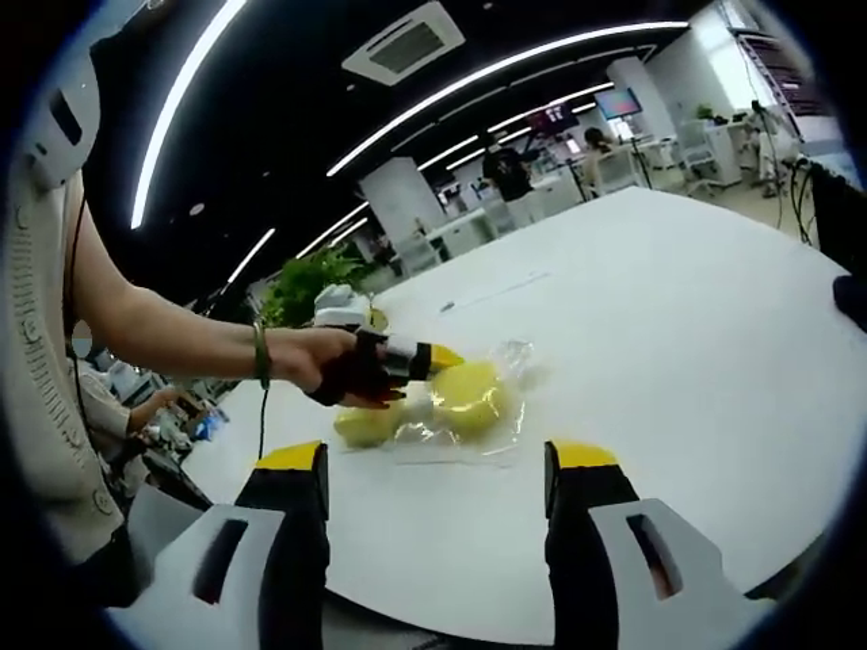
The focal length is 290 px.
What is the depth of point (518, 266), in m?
0.686
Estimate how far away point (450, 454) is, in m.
0.265
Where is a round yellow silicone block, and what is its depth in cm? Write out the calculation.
Pixel: (470, 398)
Edges: (439, 413), (502, 382)
Size in pixels = √((502 − 439)² + (413 − 382)²) = 70 px
Real size ≈ 7.1 cm
Distance = focal length × real size / size in pixels = 290 × 7.1 / 70 = 29.4 cm
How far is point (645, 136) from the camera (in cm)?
219.6
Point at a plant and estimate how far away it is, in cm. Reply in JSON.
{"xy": [287, 308], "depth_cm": 82.1}
